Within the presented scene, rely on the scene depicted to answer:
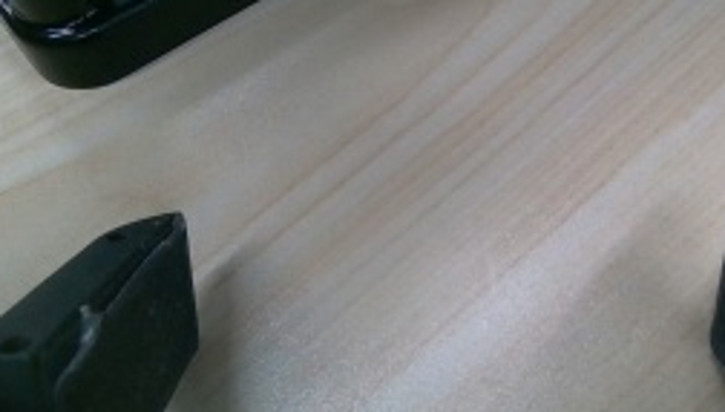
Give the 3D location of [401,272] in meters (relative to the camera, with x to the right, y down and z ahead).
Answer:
(0.007, 0.011, 0.106)

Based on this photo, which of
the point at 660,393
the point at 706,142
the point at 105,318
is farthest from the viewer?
the point at 706,142

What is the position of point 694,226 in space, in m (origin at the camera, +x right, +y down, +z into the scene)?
(0.059, 0.004, 0.108)

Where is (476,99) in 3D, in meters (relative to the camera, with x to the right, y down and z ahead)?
(0.023, -0.021, 0.123)

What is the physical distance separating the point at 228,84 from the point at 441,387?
0.071 meters

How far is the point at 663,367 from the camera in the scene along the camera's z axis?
9.7cm

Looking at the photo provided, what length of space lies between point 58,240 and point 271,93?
47 millimetres

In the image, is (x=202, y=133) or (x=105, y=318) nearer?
(x=105, y=318)

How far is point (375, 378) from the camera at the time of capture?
9.8 centimetres

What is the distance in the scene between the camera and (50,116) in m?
0.123

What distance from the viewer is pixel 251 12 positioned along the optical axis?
13.5cm

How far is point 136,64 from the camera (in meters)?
0.127

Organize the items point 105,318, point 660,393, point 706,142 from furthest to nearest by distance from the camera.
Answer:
point 706,142, point 660,393, point 105,318

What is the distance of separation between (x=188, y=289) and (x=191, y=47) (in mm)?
63

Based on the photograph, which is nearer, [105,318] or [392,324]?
[105,318]

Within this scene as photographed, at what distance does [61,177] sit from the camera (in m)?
0.117

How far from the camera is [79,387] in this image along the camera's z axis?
62 millimetres

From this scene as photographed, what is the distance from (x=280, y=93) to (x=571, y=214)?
6.0 cm

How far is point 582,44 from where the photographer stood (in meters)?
0.128

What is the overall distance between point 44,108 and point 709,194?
0.128 meters

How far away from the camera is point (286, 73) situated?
0.127 m

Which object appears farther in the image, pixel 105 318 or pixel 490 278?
pixel 490 278
